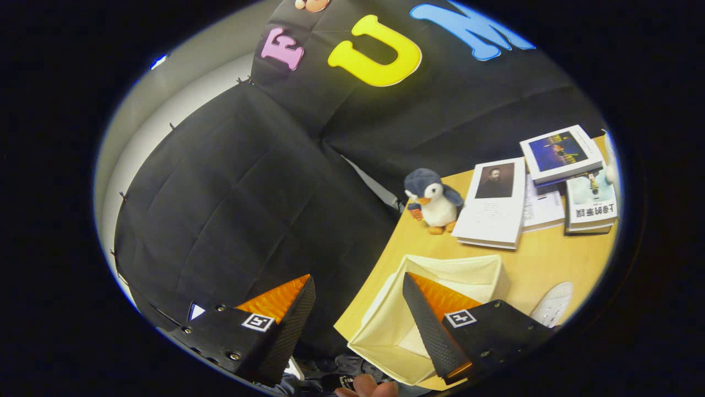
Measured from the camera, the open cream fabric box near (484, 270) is 21.9 centimetres away.
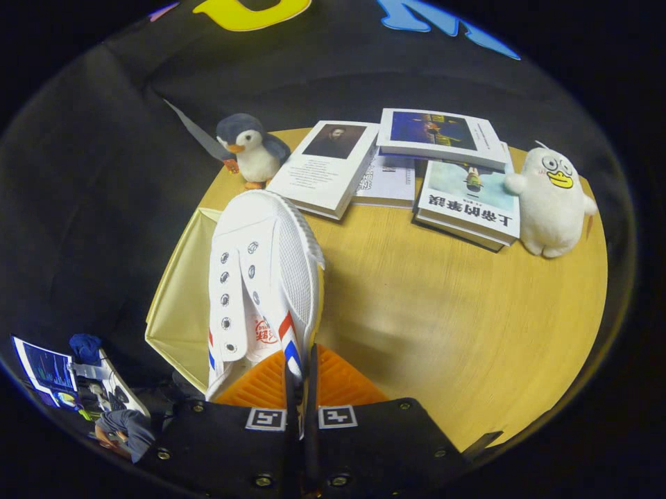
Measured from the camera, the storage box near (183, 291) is 32.1 centimetres away.
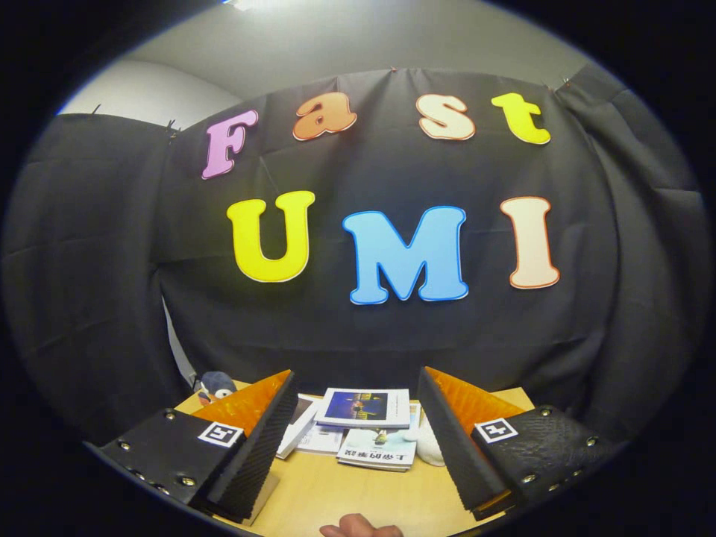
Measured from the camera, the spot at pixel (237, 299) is 86.3 centimetres away.
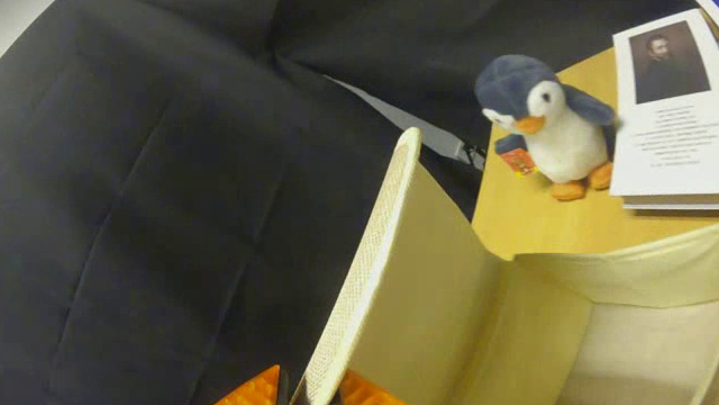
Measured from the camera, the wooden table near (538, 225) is 52.8 centimetres away.
